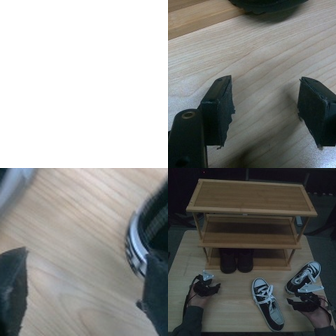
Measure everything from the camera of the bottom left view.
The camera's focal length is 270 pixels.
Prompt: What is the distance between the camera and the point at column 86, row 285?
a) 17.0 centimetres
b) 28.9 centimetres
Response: a)

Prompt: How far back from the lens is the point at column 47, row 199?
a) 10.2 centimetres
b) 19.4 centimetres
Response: b)

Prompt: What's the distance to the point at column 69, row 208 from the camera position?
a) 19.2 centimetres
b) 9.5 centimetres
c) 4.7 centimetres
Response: a)

